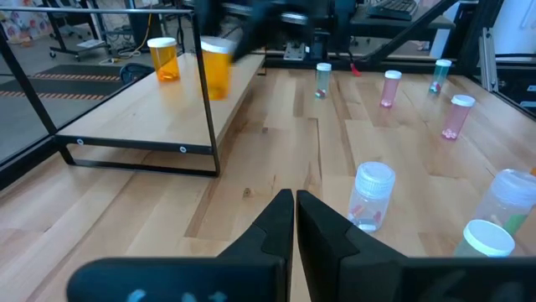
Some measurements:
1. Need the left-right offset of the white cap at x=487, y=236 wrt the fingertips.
Probably 13.4 centimeters right.
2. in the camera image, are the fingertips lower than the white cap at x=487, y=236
No.
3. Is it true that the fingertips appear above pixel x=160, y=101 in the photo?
No.
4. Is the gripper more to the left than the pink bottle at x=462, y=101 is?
yes
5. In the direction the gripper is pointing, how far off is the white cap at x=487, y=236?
5.3 centimeters from the fingertips.
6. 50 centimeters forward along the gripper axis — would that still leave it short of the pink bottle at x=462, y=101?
no
